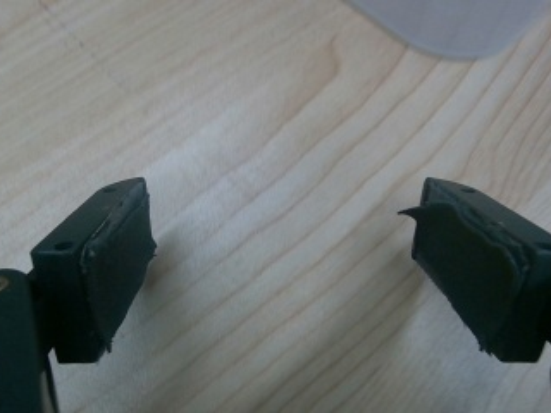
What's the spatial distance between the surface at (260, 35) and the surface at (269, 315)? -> 101 mm
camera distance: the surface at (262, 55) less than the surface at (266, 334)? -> Nope
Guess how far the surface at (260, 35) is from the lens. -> 139 mm
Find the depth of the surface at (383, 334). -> 99 mm
